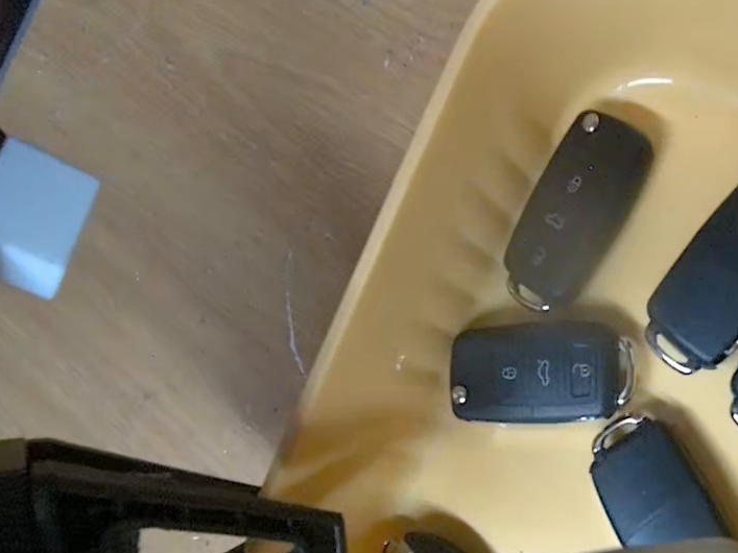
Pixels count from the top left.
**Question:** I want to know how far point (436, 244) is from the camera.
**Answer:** About 24.4cm.

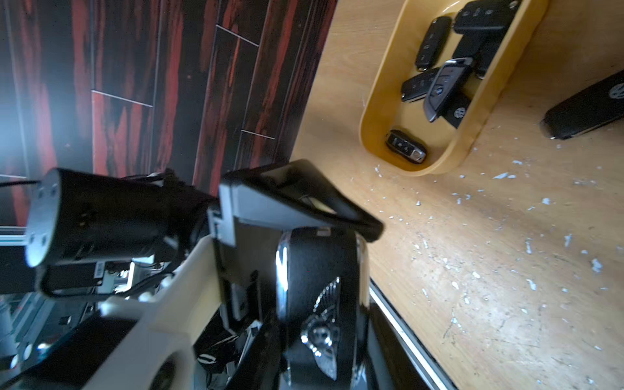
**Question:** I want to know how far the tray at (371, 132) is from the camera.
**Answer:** About 37.5cm.

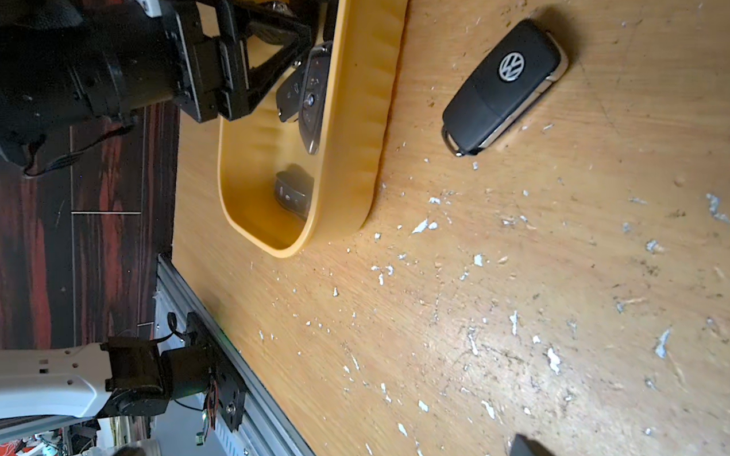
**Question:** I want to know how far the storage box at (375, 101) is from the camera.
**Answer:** About 27.0cm.

